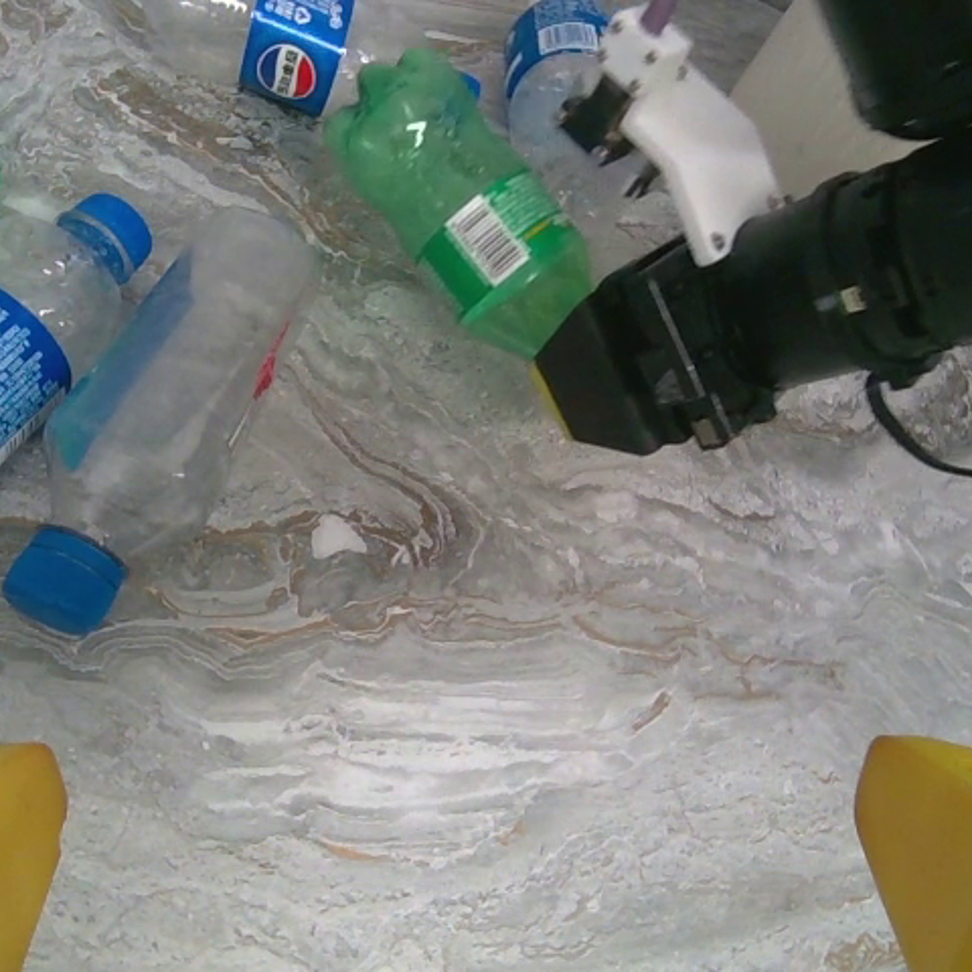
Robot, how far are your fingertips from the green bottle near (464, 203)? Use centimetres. 25.4 cm
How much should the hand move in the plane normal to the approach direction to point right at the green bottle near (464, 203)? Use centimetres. right 0.3 cm, then up 3.9 cm
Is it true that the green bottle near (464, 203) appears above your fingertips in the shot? yes
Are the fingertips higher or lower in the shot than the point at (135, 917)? higher
